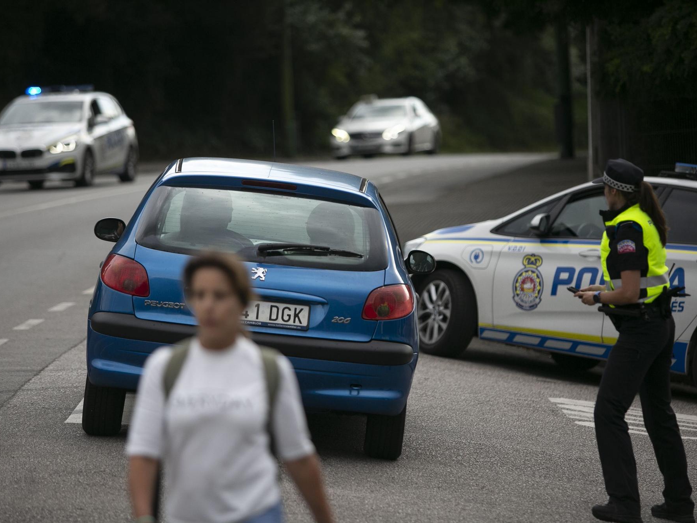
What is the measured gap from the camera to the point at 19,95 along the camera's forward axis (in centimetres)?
6928

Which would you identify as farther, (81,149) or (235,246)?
(81,149)

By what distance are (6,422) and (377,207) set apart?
240 cm

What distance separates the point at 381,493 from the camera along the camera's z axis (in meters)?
10.7

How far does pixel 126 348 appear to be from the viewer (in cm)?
1148

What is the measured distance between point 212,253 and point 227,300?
0.49 ft

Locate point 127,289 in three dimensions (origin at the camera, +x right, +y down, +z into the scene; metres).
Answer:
(-1.10, 0.14, 11.59)

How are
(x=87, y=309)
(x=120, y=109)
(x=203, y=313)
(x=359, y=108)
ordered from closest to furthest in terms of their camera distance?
(x=203, y=313) < (x=87, y=309) < (x=120, y=109) < (x=359, y=108)

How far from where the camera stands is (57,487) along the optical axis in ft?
34.1

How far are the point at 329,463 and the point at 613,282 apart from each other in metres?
2.01

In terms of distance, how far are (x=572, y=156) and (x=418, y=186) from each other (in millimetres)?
14152

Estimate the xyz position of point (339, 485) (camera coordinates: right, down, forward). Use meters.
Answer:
(-0.04, 1.06, 10.95)

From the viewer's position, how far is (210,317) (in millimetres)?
5794

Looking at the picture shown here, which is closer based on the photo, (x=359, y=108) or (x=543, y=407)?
(x=543, y=407)

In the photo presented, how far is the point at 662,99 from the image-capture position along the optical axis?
2818cm

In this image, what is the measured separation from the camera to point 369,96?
7794 centimetres

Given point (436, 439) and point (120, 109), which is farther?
point (120, 109)

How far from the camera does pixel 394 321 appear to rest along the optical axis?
1162cm

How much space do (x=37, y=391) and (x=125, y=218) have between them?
20.1 meters

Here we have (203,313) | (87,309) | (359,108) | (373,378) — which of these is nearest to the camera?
(203,313)

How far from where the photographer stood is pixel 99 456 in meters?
11.4

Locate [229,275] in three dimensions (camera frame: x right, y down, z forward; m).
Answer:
(-0.30, 0.04, 5.82)

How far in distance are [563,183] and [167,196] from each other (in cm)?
2898
